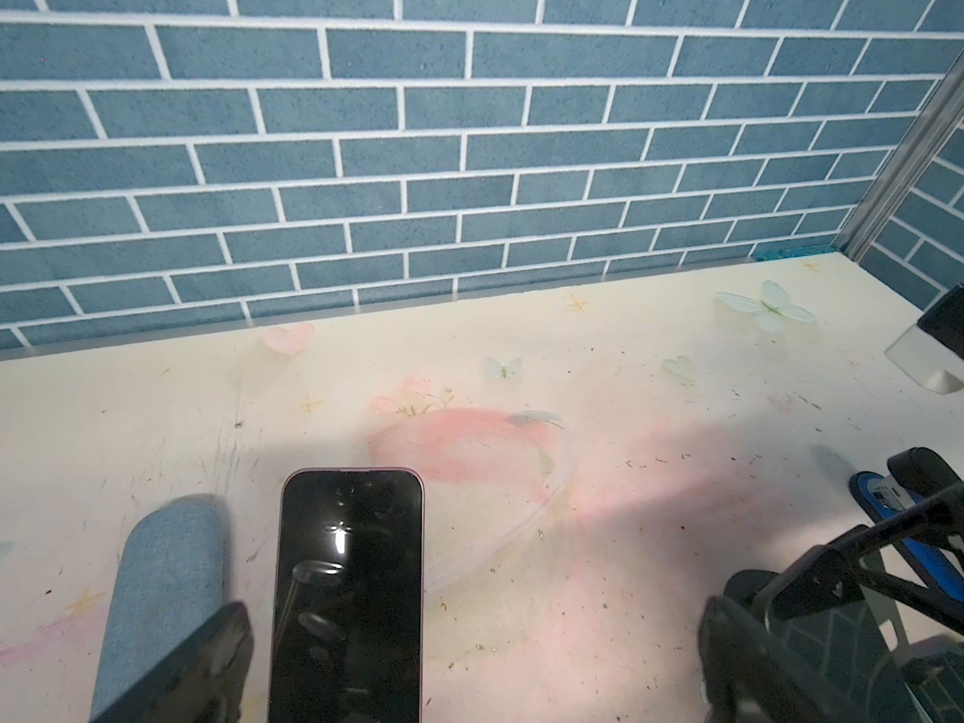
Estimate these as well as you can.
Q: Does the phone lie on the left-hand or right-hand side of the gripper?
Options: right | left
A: left
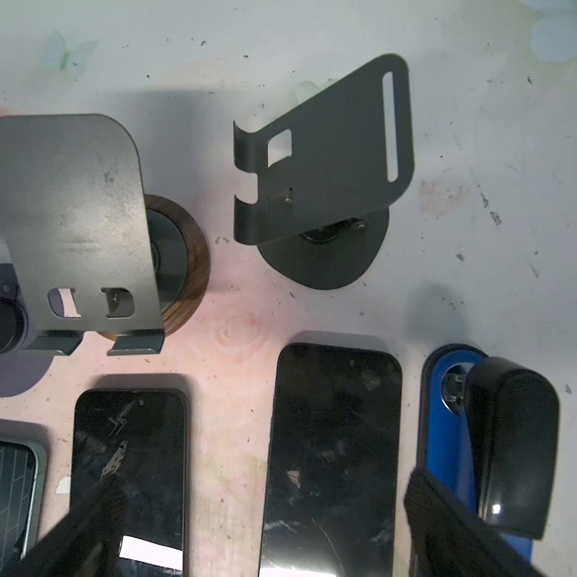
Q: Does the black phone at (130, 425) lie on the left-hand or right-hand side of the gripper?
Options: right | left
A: left
